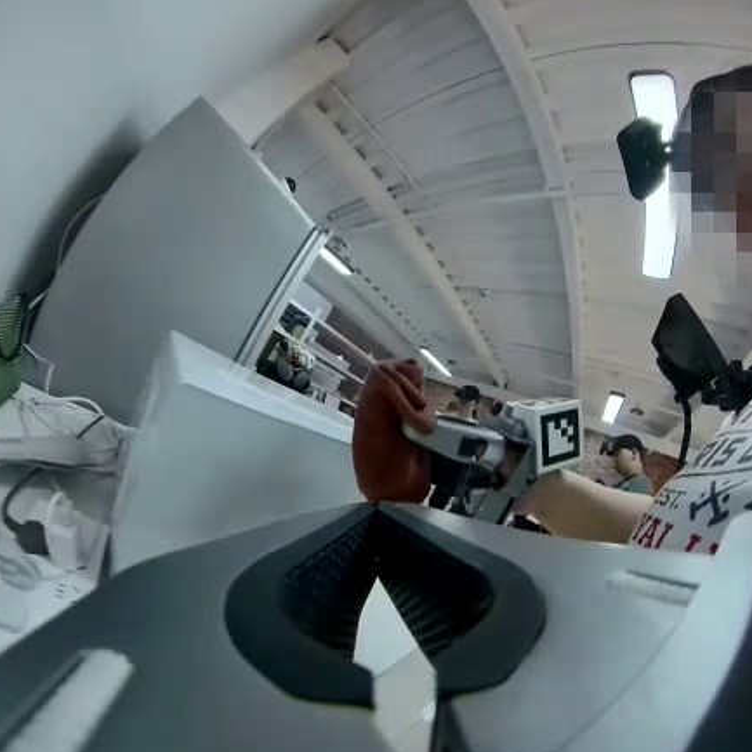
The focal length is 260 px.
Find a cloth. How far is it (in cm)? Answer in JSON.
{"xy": [386, 438], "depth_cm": 24.3}
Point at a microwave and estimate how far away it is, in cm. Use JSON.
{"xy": [228, 462], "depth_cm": 20.3}
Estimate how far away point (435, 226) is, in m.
2.353
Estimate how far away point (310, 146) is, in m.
1.945
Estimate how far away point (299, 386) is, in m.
2.201
